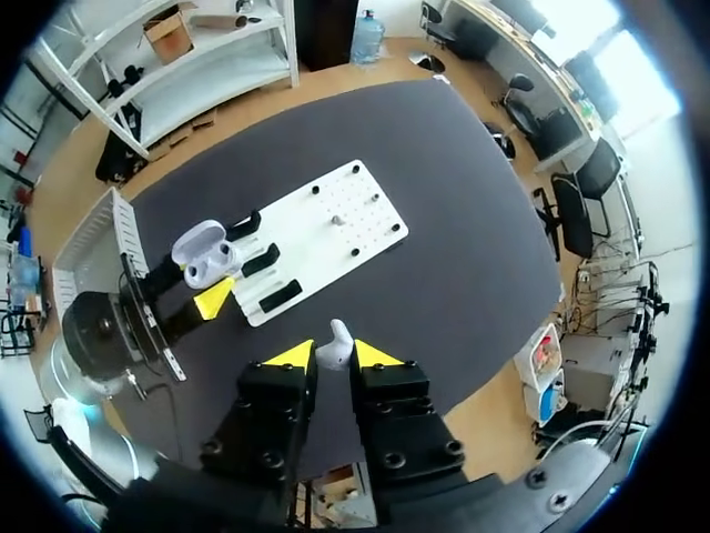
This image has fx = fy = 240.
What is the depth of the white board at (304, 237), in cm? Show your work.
Actual span ≈ 15.9 cm
Endpoints: (281, 198), (332, 282)
Span in pixels = √((332 - 281)² + (282 - 198)²) = 98 px
Distance from the camera = focal length × actual span / span in pixels = 240 × 15.9 / 98 = 38.9 cm
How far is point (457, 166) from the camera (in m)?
0.417
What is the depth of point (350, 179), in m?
0.385
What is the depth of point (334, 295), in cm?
36.1
